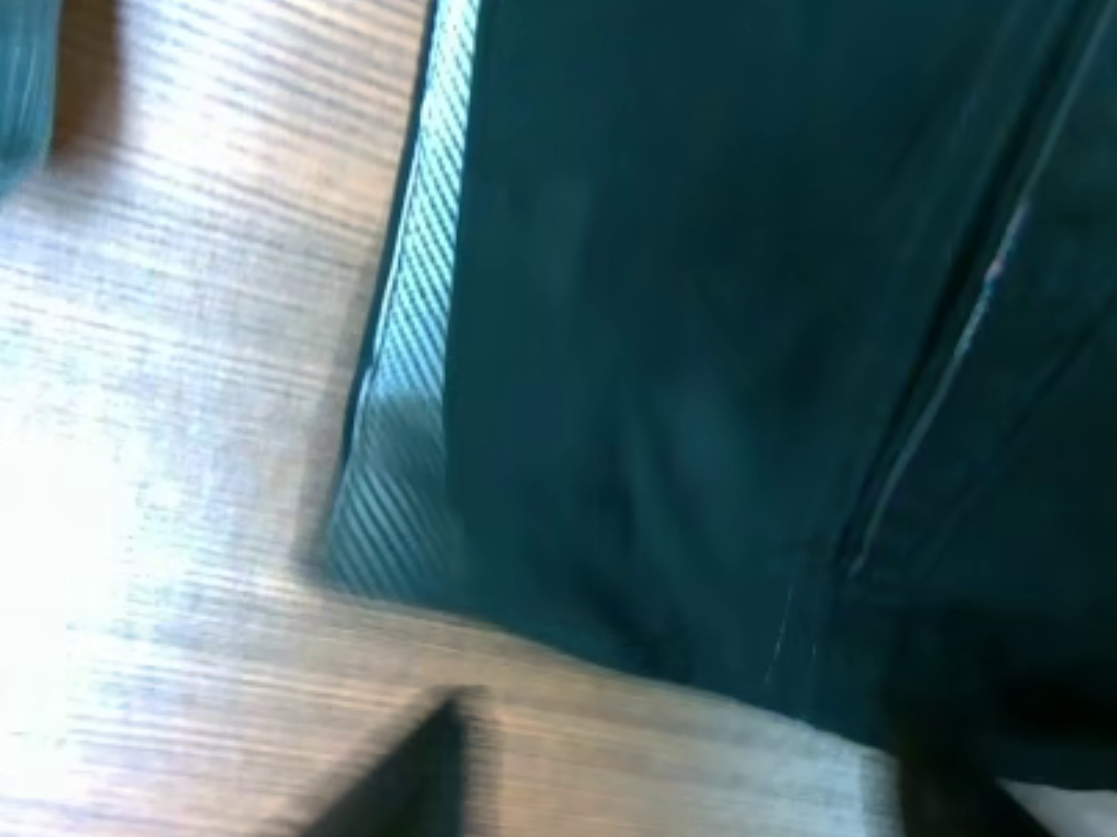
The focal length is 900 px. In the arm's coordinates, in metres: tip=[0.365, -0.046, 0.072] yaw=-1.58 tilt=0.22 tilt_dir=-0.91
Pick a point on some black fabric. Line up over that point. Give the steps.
Black fabric: at (1007, 346)
Where the gripper would land: (610, 459)
Offset right in the picture ≈ 0.079 m
Offset up in the picture ≈ 0.020 m
Picture right, in the arm's axes = (cos(yaw), sin(yaw)) = (cos(-1.58), sin(-1.58)) = (-0.009, -1.000)
Picture up, in the arm's axes = (-sin(yaw), cos(yaw)) = (1.000, -0.009)
Move = offset right × picture right + offset up × picture up = 0.079 × (-0.009, -1.000) + 0.020 × (1.000, -0.009) = (0.019, -0.079) m
New position = tip + move = (0.365, -0.046) + (0.019, -0.079) = (0.384, -0.125) m
Length of the move = √(0.019² + (-0.079)²) = 0.081 m
Lined up to begin with (within 0.02 m)? 0.081 ≥ 0.02, so no
